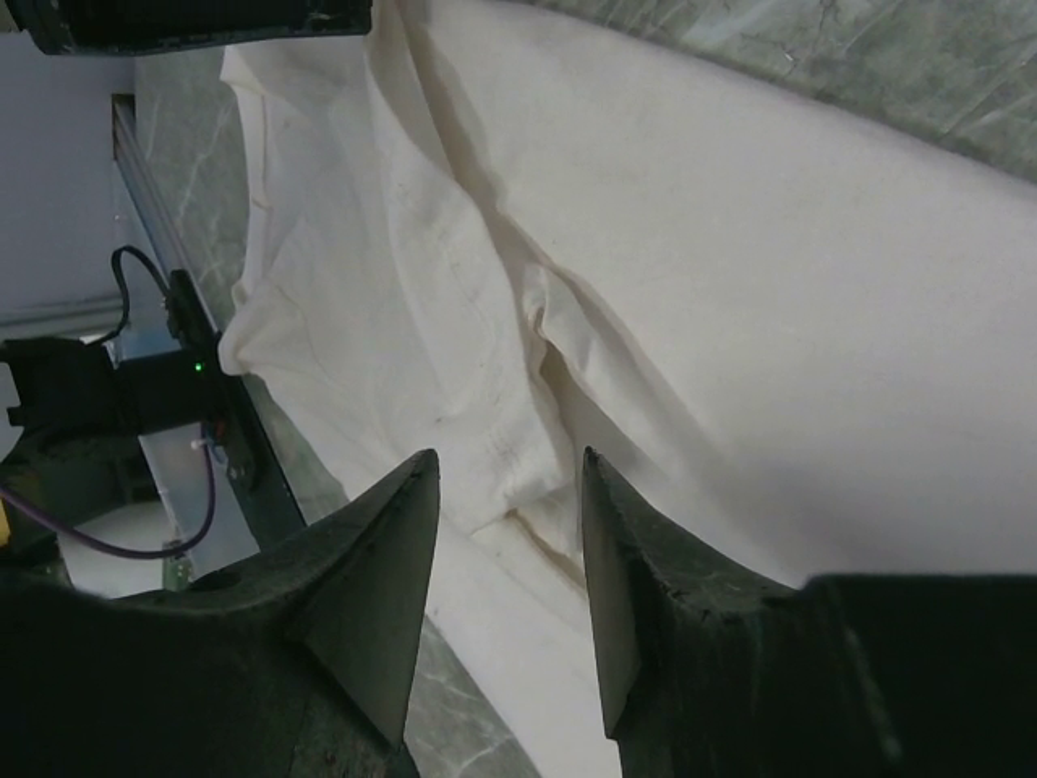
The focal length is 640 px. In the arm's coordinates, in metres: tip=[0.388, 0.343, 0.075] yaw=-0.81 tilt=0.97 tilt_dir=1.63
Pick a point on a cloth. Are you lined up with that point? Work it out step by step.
Cloth: pixel (545, 235)
Going straight down, the gripper lands at: (638, 417)
Error right in the picture ≈ -0.039 m
Error up in the picture ≈ 0.047 m
Picture right, in the arm's axes = (cos(yaw), sin(yaw)) = (cos(-0.81), sin(-0.81)) = (0.689, -0.724)
Picture up, in the arm's axes = (-sin(yaw), cos(yaw)) = (0.724, 0.689)
Move = error right * picture right + error up * picture up = -0.039 * (0.689, -0.724) + 0.047 * (0.724, 0.689) = (0.007, 0.061) m
Target = tip + move = (0.388, 0.343) + (0.007, 0.061) = (0.395, 0.404) m
Distance to move = sqrt(0.007^2 + 0.061^2) = 0.061 m
Lined up (within 0.02 m)? 0.061 >= 0.02, so no
